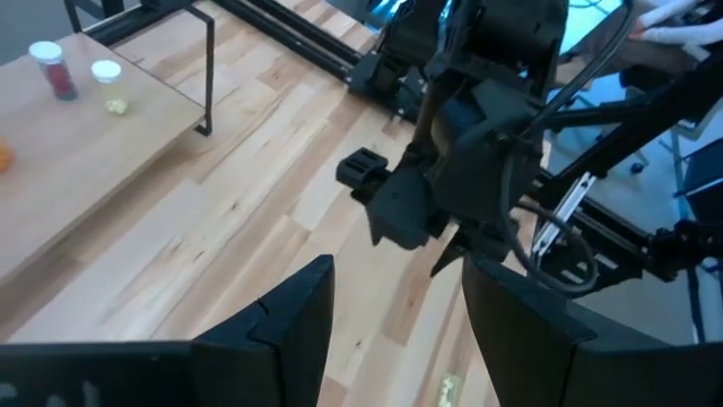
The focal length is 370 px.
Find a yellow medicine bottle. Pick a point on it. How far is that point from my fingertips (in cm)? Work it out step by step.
Where the fingertips would meet: at (399, 271), depth ≈ 11.0 cm
Yellow medicine bottle: at (106, 69), depth ≈ 39.0 cm
Forward = object depth - fingertip depth = 39.0 - 11.0 = 28.0 cm
Right of the fingertips ≈ -28.8 cm
Down from the fingertips ≈ -16.7 cm
Straight-line distance = √(forward² + right² + down²) = √(28.0² + (-28.8)² + (-16.7)²) = 43.5 cm
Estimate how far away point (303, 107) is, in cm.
60.1
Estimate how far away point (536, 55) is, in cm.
25.4
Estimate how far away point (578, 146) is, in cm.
222.6
